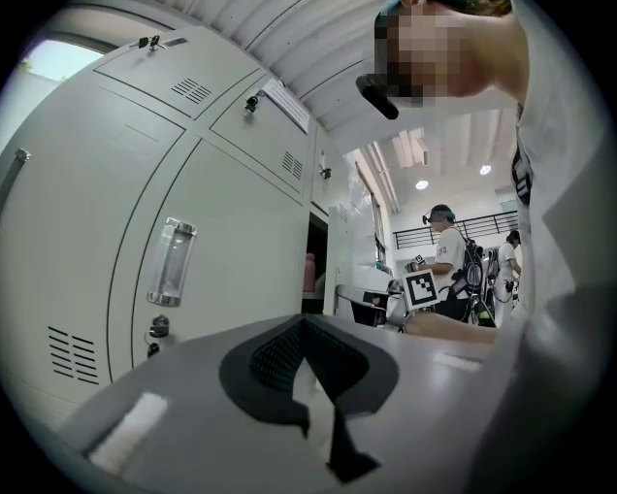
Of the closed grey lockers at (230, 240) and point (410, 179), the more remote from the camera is point (410, 179).
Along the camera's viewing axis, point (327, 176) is 0.43 m out.
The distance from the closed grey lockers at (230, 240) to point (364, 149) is 4.61 m.
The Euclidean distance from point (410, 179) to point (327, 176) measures 6.04 m.
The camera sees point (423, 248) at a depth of 4.87 m.
